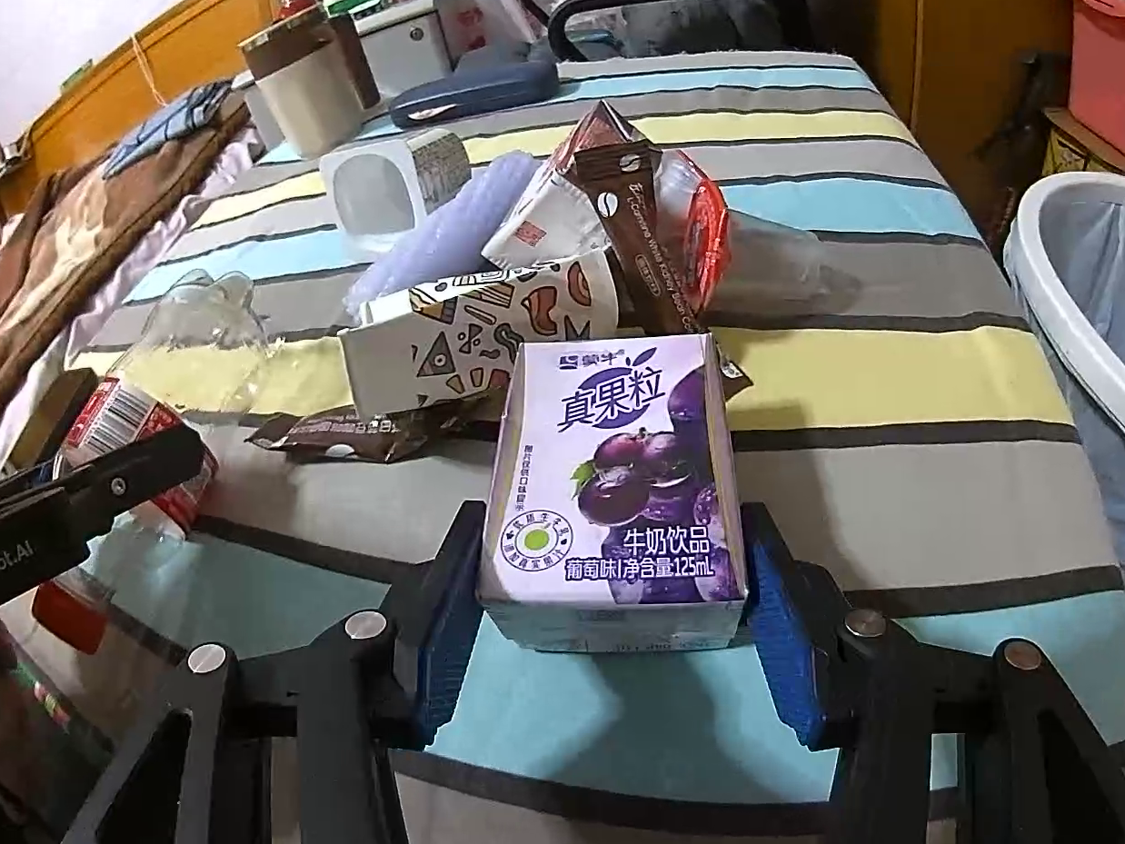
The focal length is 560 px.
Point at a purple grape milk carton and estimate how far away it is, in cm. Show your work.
Position in the image: (612, 528)
Endpoints: (490, 502), (735, 489)
Apparent span = sqrt((735 - 490)^2 + (502 - 489)^2) = 245 px
Actual span: about 4.9 cm
Depth = focal length * actual span / apparent span = 560 * 4.9 / 245 = 11.2 cm
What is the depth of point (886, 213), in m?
0.22
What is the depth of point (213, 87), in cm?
81.0
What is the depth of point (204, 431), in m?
0.20
